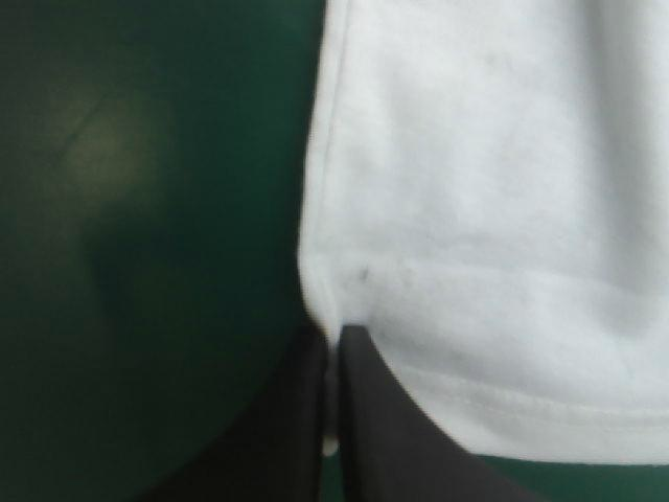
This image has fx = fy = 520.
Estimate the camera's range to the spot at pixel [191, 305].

112 millimeters.

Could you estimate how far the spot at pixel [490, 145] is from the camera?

118 millimeters.

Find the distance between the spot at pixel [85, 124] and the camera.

101 millimeters.

